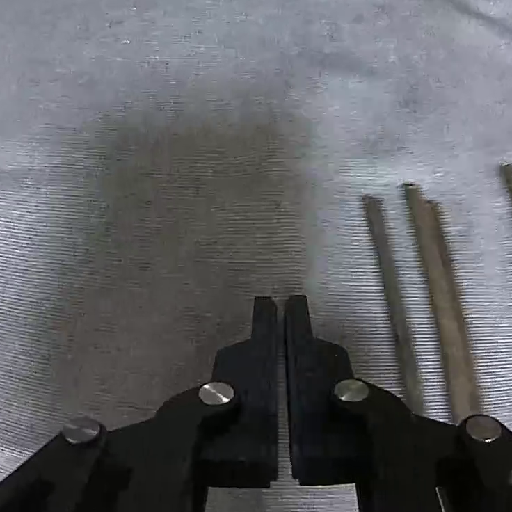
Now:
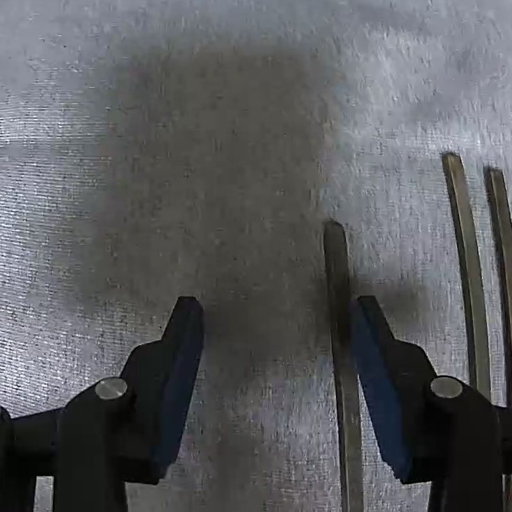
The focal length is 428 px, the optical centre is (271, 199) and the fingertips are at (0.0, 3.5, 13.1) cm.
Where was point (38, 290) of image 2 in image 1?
out of view
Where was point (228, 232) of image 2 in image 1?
[185, 257]
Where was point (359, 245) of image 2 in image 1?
[313, 275]
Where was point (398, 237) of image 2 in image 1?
[349, 267]
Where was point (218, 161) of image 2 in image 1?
[170, 195]
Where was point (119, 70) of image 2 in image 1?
[81, 109]
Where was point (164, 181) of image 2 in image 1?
[121, 209]
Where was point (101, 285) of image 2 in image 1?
[48, 310]
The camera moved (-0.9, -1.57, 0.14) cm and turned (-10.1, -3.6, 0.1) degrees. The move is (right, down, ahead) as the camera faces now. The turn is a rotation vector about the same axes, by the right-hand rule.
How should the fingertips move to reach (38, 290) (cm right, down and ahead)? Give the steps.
Match in image 1: out of view, so can't triangulate
Depth: about 13.7 cm
Right of the camera: about -8.5 cm
Down from the camera: about 3.3 cm
Offset = (right, down, depth) - fingertips = (-8.5, 3.3, 13.7) - (0.0, 3.5, 13.1) = (-8.5, -0.2, 0.6) cm
If I closed now, would that point be between the fingertips? no
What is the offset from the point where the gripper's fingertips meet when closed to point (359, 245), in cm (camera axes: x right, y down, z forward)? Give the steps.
Match in image 1: (313, 275)
Lens distortion: small
Corrected for the turn = (313, 275) rotated by (10.1, 3.6, -0.1) degrees = (340, 199)
Shift in y = 199 - 245 = -46 px
Pixels from centre = 199 - 199 = 0 px
Depth = (focal length * move down - pixels from centre * move ahead) / shift = (428 * (-1.57) - 0 * 0.14) / (-46) = (-671.96 - 0) / (-46) = -671.96 / (-46) = 14.6 cm
Right of the camera = (x - centre x) * depth / focal length = (359 - 271) * 14.6 / 428 = 3.0 cm
Down from the camera = (y - centre y) * depth / focal length = (245 - 199) * 14.6 / 428 = 1.6 cm
Offset = (right, down, depth) - fingertips = (3.0, 1.6, 14.6) - (0.0, 3.5, 13.1) = (3.0, -1.9, 1.5) cm
If I closed now, would that point be between the fingertips? no
